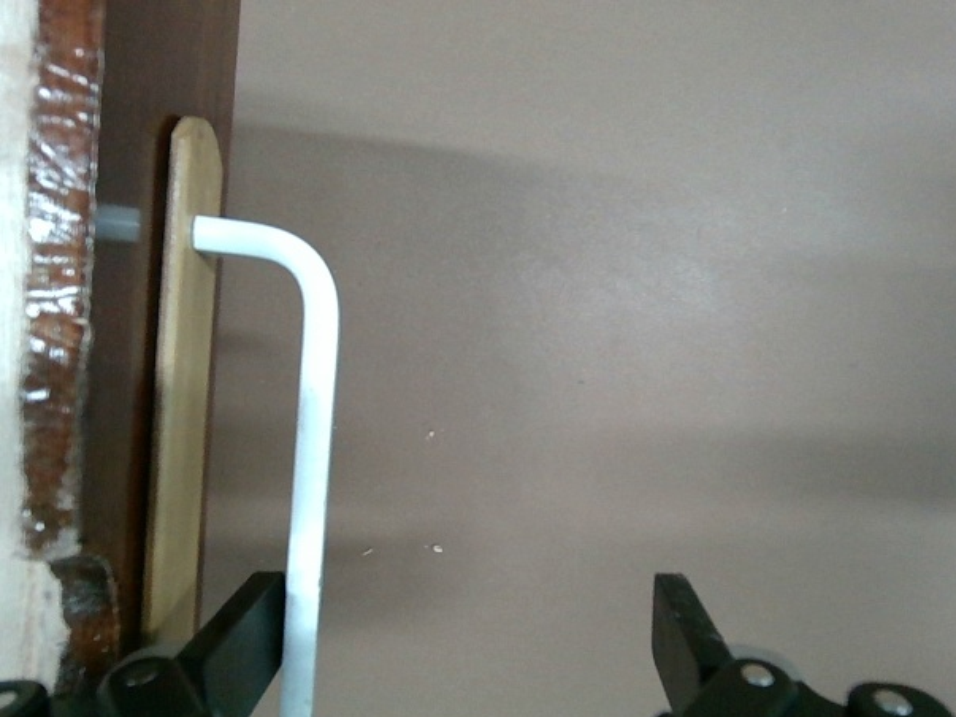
[request] How far left/right must the TCP travel to sit in line with the white bar handle at <316, 460>?
A. left by 30 millimeters B. right by 30 millimeters
[reply] A
